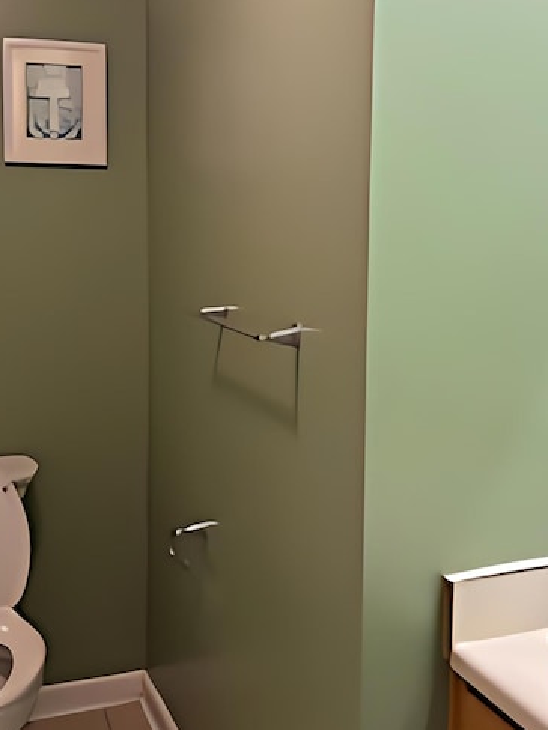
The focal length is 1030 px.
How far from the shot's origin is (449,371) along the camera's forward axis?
1.66 meters

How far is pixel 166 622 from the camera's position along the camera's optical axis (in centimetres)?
291

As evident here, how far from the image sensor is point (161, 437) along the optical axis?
290cm

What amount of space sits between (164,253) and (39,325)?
16.9 inches

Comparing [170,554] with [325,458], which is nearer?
[325,458]

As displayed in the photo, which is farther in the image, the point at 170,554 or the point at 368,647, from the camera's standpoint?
the point at 170,554

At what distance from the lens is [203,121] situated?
237cm

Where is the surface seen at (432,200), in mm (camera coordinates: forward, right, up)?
(1605, 251, 259)

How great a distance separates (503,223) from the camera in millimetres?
1658

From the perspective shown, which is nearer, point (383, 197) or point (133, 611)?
point (383, 197)

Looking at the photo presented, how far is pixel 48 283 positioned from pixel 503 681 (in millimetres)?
1777

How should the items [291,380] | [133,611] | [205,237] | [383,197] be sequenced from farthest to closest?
[133,611] → [205,237] → [291,380] → [383,197]

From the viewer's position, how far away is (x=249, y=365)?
213 cm

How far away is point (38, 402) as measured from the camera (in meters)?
2.93

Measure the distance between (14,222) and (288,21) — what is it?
1.25m

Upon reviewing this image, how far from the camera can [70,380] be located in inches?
116

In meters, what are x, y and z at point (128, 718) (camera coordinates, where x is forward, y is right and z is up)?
(3.07, -0.42, -1.02)

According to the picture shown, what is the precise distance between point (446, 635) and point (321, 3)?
1.07 metres

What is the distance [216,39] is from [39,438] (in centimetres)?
128

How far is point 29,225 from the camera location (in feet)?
9.32

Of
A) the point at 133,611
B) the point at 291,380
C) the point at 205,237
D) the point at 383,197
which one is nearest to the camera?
the point at 383,197

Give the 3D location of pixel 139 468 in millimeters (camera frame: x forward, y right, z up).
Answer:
(3062, -395, -303)

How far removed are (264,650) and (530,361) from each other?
0.83 m
